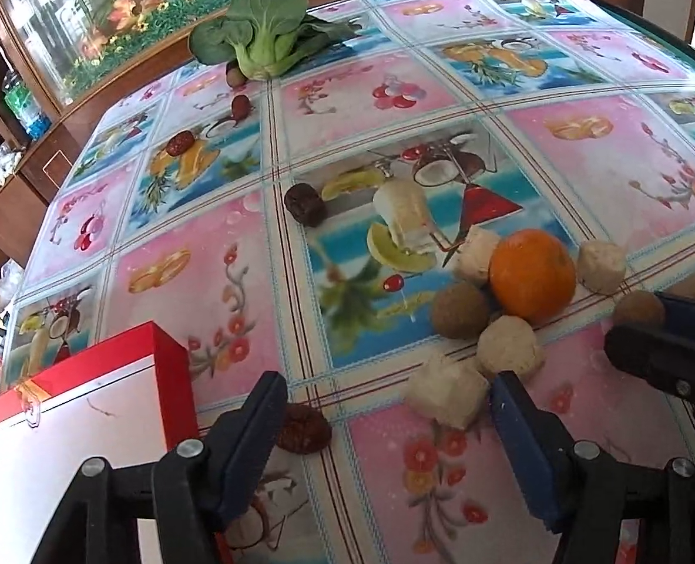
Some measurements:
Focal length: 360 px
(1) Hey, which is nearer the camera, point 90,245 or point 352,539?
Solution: Point 352,539
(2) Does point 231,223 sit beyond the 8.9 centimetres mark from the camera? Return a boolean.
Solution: True
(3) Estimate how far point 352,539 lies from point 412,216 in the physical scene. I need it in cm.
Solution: About 14.8 centimetres
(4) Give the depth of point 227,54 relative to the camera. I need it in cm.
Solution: About 30.4 centimetres
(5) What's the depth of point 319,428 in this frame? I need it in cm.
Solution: About 12.5 centimetres
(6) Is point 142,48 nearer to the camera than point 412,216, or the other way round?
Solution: Point 412,216
